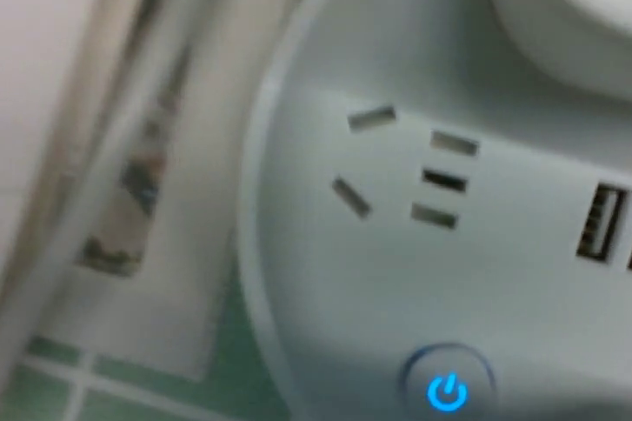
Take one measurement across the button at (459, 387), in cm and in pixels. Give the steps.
Physical size ≈ 1.6 cm
Opposite edges: (402, 387), (494, 387)
Size in the image = 494 - 402 = 92 px
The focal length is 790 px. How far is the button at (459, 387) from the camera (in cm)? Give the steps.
Depth = focal length · physical size / size in the image = 790 · 1.6 / 92 = 13.7 cm
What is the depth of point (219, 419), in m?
0.172
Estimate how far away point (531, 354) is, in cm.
13.5
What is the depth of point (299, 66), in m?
0.131
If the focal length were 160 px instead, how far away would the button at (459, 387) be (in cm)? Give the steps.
Depth = focal length · physical size / size in the image = 160 · 1.6 / 92 = 2.8 cm
